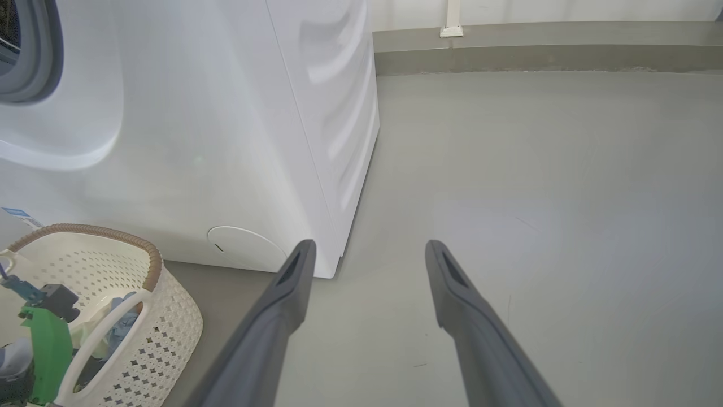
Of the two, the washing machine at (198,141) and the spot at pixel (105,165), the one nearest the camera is the washing machine at (198,141).
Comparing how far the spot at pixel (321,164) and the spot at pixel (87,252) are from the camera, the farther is the spot at pixel (87,252).
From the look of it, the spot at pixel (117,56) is 181mm from the camera.
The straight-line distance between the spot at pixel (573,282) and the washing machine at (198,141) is 442mm.
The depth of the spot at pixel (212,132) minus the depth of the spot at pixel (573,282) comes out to -124mm.
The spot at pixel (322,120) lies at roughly 296mm from the camera.
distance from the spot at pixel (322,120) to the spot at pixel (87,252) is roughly 390mm
